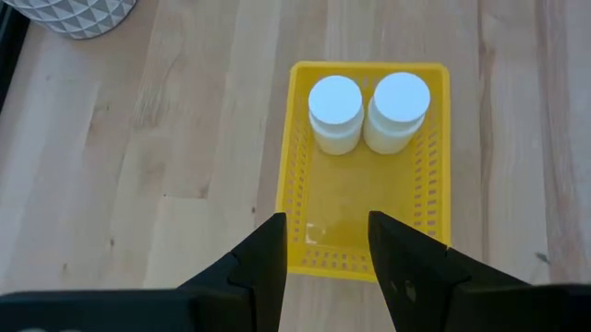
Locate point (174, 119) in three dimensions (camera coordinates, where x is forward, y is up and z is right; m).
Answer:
(0.295, 0.049, -0.122)

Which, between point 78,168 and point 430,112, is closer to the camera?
point 430,112

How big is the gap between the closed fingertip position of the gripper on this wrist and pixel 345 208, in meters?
0.149

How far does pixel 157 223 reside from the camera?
0.899 feet

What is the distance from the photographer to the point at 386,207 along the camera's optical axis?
249 mm

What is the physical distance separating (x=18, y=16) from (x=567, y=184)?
0.577m

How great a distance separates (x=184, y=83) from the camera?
0.992ft

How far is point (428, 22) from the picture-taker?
280 mm

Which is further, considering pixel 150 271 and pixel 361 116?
pixel 150 271

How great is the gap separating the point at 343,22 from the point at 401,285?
0.277 m

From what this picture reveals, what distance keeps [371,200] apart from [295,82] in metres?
0.115

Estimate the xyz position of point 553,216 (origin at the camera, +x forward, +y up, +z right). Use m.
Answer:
(0.231, -0.037, 0.200)

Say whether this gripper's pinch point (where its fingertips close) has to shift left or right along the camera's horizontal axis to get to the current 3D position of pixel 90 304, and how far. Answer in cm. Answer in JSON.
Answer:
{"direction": "left", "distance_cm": 3.4}

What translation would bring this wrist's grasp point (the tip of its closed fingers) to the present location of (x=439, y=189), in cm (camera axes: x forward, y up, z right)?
(9.1, 0.5, 8.5)

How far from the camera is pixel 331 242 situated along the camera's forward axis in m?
0.250

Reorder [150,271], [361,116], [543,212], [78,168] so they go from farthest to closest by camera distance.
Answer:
[78,168], [150,271], [543,212], [361,116]

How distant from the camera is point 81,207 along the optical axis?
0.943 ft

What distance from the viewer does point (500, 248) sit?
9.09 inches

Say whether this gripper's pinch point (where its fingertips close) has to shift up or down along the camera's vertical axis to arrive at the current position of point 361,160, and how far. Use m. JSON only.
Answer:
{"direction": "up", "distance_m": 0.026}

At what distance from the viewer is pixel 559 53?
0.844 ft

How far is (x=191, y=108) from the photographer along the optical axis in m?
0.295

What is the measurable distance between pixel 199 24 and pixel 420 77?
0.773ft

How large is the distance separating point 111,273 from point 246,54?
0.243 metres

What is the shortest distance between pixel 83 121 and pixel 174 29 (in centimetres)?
13.6

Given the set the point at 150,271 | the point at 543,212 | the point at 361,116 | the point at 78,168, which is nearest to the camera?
the point at 361,116

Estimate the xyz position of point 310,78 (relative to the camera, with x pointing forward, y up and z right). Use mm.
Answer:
(229, 69, 10)
